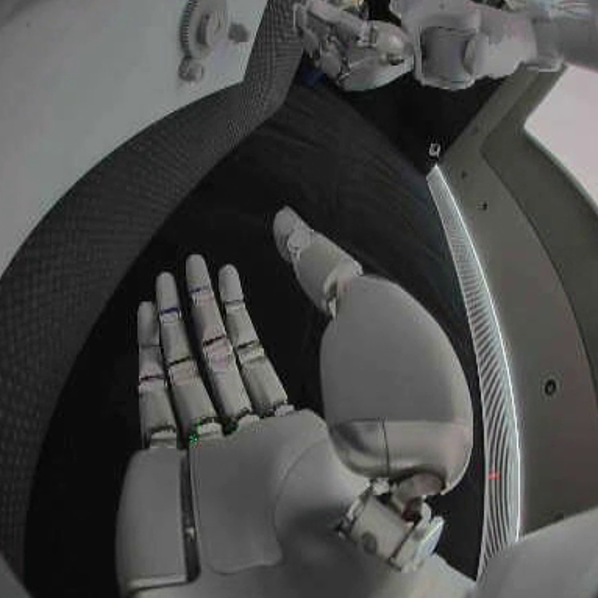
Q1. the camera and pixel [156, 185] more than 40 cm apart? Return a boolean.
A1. False

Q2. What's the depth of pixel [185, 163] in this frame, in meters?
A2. Approx. 0.242 m

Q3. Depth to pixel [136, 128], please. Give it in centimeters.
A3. Approx. 12.5 cm

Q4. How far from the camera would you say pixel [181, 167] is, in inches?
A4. Approx. 9.5 in

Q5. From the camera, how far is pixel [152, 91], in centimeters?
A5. Approx. 11.7 cm

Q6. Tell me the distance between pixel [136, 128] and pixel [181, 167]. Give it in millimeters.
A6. Approx. 121 mm

